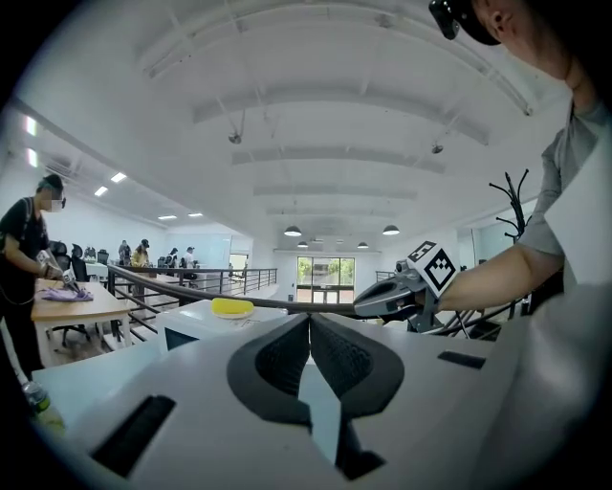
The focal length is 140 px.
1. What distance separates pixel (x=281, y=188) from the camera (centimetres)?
It's 453.1 centimetres away.
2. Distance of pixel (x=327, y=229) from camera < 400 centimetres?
No
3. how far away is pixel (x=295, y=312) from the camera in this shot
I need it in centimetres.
67.6 centimetres, roughly.
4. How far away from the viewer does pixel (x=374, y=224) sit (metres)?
I'd estimate 6.301 metres.
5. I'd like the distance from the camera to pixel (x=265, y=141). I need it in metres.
That's 2.638 metres.
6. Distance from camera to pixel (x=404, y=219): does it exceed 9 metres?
No
